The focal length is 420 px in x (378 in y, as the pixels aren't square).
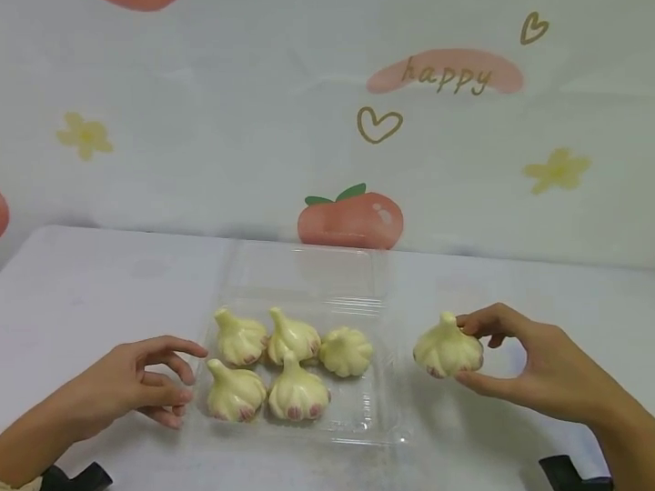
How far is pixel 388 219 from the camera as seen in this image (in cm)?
63.1

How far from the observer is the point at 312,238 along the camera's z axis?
65.1 centimetres

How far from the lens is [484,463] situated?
438mm

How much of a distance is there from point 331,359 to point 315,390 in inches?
2.15

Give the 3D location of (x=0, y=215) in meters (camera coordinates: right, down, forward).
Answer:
(-0.501, -0.051, 0.606)

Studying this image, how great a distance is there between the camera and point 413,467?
1.391 feet

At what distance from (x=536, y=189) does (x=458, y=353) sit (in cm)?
29.7

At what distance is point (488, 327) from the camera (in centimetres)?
41.5

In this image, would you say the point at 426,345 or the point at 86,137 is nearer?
the point at 426,345

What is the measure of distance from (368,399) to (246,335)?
15.8 centimetres

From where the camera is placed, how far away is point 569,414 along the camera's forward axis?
0.37m

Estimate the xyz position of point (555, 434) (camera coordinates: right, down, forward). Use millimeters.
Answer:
(242, 224, 472)

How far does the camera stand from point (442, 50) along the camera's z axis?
0.46 meters

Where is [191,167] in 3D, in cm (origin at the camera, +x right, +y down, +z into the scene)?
(-18.2, -11.6, 55.9)

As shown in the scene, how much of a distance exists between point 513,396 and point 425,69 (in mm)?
367

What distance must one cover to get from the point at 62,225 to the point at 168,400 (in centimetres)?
43.7

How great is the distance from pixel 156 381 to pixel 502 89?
49.6cm

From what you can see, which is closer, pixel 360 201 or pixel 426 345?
pixel 426 345

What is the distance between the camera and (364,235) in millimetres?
648

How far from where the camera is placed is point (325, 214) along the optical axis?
0.63 meters
